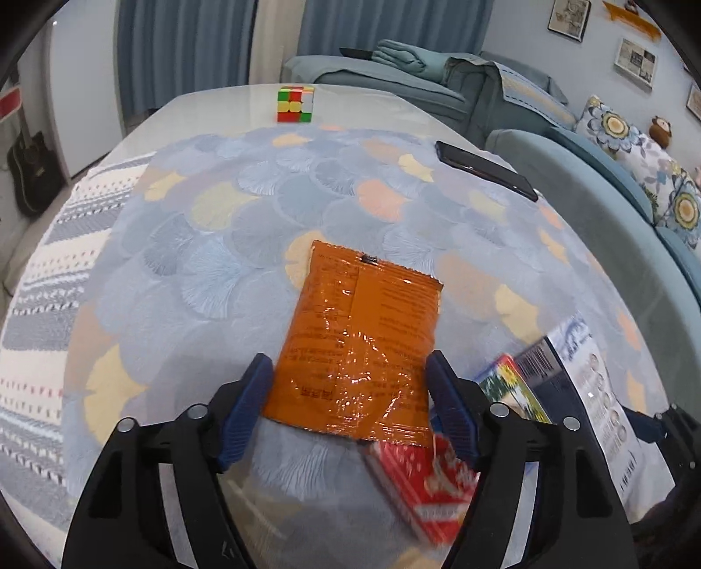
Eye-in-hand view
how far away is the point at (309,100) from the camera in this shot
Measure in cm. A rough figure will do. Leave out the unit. 34
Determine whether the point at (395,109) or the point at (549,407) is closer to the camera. point at (549,407)
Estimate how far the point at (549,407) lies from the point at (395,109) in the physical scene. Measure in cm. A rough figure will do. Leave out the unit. 65
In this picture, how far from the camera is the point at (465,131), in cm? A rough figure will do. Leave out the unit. 101
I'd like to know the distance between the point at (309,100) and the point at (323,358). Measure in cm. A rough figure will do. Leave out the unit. 39
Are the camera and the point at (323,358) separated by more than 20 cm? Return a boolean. false
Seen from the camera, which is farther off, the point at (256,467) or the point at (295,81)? point at (295,81)
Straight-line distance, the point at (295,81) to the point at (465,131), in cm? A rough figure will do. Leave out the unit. 79
